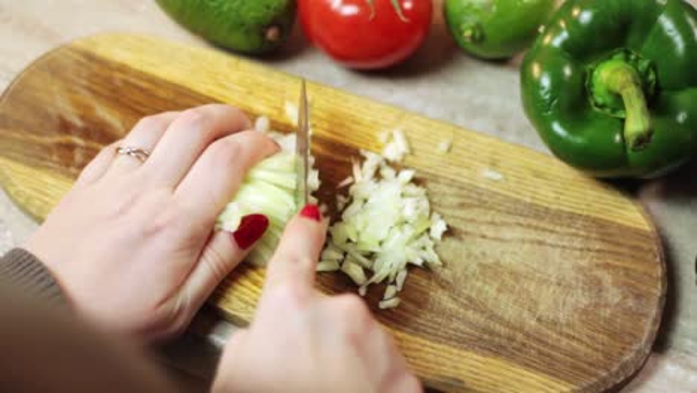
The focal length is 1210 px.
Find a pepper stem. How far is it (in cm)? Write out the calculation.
Position in the image: (632, 101)
Endpoints: (614, 60), (645, 146)
Size in pixels = sqrt((645 - 614)^2 + (146 - 60)^2) = 91 px
True size ≈ 4.7 cm
Depth = focal length * true size / size in pixels = 1210 * 4.7 / 91 = 62.5 cm
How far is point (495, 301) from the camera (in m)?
0.619
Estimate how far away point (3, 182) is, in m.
0.647
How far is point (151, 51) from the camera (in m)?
0.708
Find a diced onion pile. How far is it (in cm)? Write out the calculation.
Position in the image: (383, 224)
Endpoints: (380, 307), (396, 131)
Size in pixels = sqrt((396 - 380)^2 + (307 - 131)^2) = 177 px
True size ≈ 9.2 cm
Depth = focal length * true size / size in pixels = 1210 * 9.2 / 177 = 62.9 cm
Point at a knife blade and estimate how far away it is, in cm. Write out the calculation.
Position in the image: (303, 149)
Endpoints: (301, 207), (304, 79)
Size in pixels = sqrt((304 - 301)^2 + (207 - 79)^2) = 128 px
True size ≈ 6.6 cm
Depth = focal length * true size / size in pixels = 1210 * 6.6 / 128 = 62.4 cm
